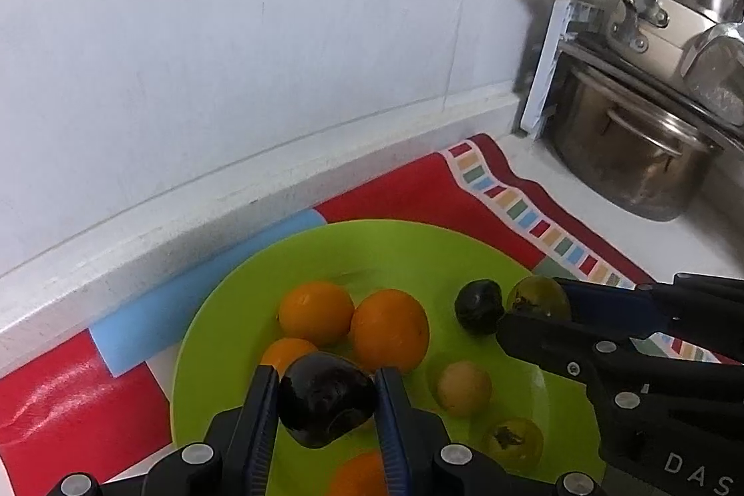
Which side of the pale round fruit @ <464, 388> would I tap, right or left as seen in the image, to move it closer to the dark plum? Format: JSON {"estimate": "right"}
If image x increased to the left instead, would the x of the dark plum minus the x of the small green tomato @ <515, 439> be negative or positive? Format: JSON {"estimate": "positive"}
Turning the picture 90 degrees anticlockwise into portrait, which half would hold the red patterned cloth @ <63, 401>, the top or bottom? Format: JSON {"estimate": "bottom"}
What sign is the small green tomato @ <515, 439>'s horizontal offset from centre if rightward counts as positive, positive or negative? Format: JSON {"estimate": "positive"}
